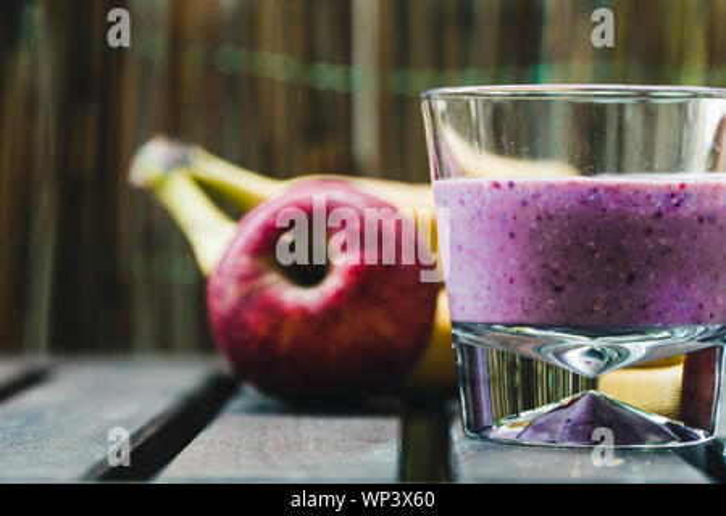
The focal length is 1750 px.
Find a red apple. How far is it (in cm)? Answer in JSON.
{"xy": [320, 303], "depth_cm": 57.4}
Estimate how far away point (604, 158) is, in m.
0.507
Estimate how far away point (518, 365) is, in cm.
50.4
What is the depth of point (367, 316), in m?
0.574
